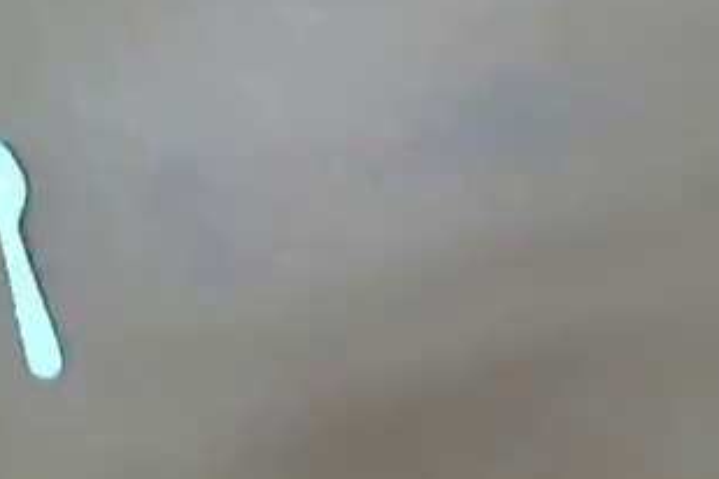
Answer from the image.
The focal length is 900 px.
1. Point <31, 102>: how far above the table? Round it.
0.00 meters
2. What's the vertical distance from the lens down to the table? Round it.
0.59 meters
